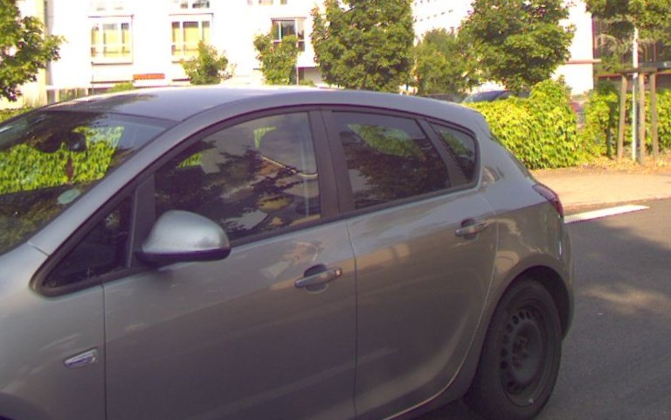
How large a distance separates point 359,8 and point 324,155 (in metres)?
30.2

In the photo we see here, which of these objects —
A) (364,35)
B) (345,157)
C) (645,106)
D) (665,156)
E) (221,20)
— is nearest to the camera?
(345,157)

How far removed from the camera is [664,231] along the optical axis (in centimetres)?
926

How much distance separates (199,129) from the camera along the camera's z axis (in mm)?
2995

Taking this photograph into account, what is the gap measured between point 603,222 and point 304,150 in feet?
21.8

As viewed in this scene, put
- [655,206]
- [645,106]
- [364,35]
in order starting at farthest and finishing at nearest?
[364,35]
[645,106]
[655,206]

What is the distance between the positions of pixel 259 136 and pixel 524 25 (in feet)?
80.0

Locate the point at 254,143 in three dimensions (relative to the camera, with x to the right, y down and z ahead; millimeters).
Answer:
(-321, -254, 3401)

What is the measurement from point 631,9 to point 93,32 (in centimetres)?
6082

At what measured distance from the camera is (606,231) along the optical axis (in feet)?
30.2

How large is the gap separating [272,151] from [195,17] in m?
68.4

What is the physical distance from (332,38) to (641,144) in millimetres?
19505

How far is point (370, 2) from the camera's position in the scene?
32994mm

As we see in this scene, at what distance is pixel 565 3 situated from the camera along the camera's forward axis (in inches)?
1059

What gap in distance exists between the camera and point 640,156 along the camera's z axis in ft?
50.6

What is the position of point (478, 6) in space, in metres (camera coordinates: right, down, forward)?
(4.38, -6.11, 27.21)

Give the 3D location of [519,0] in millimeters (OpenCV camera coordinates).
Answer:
(5370, -5976, 25915)

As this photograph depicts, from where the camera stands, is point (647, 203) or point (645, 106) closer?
point (647, 203)

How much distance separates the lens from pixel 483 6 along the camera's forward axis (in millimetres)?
26991

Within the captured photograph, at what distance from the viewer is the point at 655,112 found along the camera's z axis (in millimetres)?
16801

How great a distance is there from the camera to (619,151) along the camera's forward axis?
16.9 metres

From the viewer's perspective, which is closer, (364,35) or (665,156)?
(665,156)

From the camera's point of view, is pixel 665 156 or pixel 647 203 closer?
pixel 647 203
